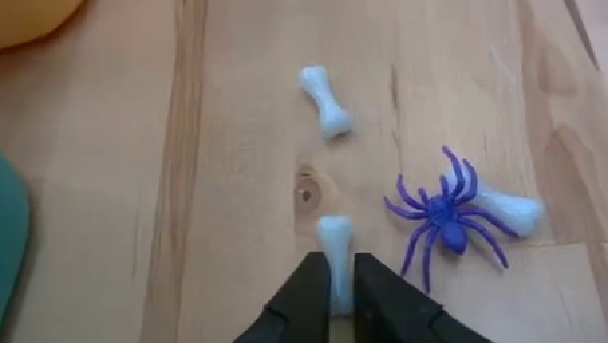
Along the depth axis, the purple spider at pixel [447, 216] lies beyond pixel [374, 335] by 3.5 cm.
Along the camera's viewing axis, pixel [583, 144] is 11.3 cm out.
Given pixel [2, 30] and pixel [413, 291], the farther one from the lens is pixel [2, 30].
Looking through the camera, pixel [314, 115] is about 13.5 cm away.
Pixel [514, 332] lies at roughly 9.7 cm from the camera.
